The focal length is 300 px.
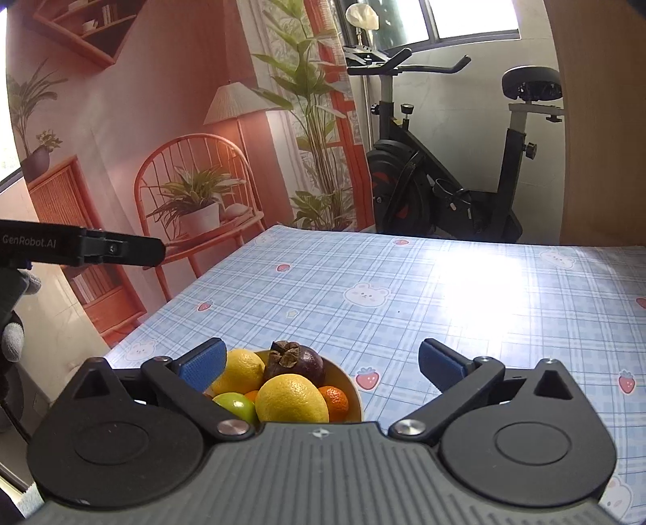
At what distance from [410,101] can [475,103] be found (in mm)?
372

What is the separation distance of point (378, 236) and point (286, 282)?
210 mm

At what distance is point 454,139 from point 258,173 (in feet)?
3.09

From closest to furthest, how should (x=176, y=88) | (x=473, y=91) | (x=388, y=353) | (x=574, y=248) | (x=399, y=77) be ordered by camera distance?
(x=388, y=353), (x=574, y=248), (x=176, y=88), (x=473, y=91), (x=399, y=77)

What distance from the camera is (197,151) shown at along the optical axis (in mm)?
881

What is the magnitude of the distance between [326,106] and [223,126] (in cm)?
42.2

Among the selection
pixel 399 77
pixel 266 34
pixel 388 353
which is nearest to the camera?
pixel 388 353

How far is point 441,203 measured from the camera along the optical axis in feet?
3.73

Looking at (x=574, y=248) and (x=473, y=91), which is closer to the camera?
(x=574, y=248)

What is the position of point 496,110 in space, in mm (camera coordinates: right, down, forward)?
(759, -667, 1004)

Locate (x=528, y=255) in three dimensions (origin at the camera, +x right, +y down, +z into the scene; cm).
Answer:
(33.7, -1.8, 40.0)

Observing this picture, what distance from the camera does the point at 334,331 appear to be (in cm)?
36.8

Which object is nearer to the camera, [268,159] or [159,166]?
[159,166]

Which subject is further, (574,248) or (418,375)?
(574,248)

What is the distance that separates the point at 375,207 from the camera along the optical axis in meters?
1.41

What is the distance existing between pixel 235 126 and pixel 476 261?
0.86 metres

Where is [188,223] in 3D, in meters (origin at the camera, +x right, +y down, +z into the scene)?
(-0.434, -0.145, 0.936)

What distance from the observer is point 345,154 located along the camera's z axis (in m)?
1.18

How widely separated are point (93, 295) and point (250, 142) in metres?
0.76

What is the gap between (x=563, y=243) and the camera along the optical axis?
0.49m

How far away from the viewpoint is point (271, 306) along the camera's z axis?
448mm

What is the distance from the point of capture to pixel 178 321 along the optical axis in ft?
1.53

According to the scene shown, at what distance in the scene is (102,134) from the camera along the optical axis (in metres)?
0.70
